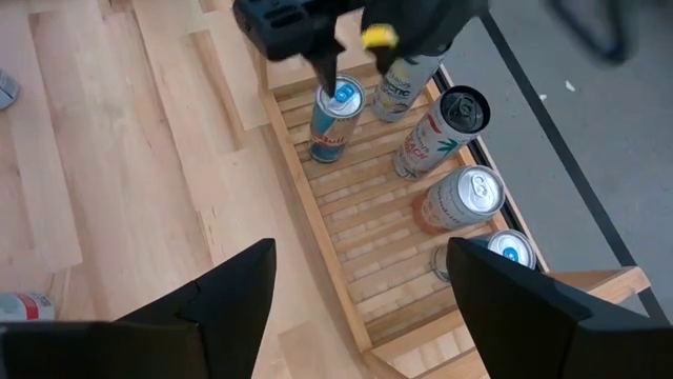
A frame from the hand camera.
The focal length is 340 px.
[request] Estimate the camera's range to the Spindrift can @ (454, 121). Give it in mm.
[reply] 346 mm
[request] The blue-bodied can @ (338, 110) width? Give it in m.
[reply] 0.048 m
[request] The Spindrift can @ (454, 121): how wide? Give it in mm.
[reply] 51 mm
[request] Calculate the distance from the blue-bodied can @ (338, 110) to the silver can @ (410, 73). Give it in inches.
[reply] 4.2 in
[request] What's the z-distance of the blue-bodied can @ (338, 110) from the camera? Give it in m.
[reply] 0.352 m
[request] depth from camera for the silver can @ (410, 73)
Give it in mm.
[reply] 391 mm
